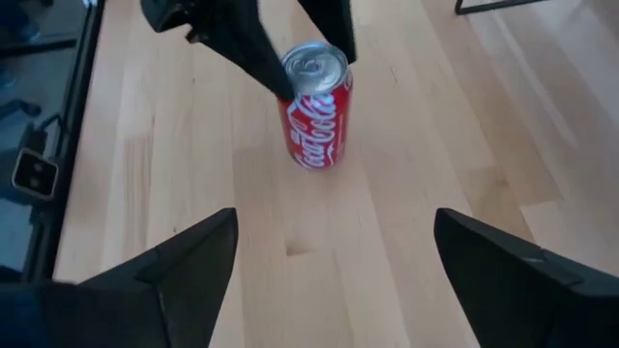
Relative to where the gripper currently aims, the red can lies 1 cm to the left and 2 cm up.
